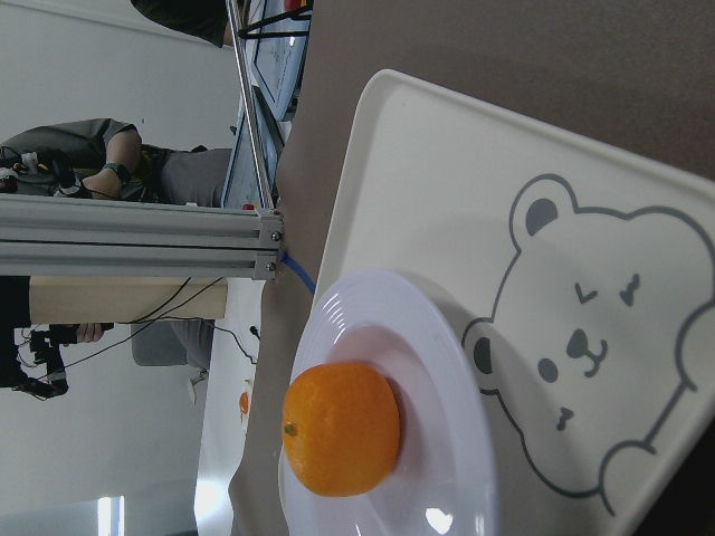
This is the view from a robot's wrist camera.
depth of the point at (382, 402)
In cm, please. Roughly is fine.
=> 27cm
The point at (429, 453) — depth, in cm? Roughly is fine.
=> 25cm
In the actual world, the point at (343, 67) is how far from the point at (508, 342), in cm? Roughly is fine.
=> 26cm
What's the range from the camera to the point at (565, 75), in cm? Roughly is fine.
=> 20cm
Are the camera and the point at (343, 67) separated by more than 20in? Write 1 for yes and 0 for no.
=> 0
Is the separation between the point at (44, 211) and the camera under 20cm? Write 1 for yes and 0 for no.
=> 0
